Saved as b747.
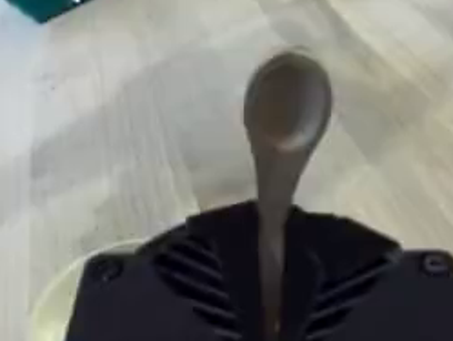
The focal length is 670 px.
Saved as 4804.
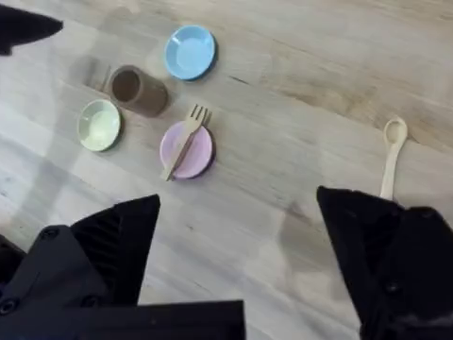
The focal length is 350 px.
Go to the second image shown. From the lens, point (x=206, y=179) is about 471 millimetres away.
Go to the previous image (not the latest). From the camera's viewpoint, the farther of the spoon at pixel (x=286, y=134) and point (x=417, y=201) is point (x=417, y=201).
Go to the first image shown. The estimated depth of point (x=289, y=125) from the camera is 171 millimetres.
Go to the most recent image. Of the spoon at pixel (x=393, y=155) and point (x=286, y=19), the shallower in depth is the spoon at pixel (x=393, y=155).
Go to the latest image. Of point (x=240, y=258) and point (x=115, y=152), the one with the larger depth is point (x=115, y=152).
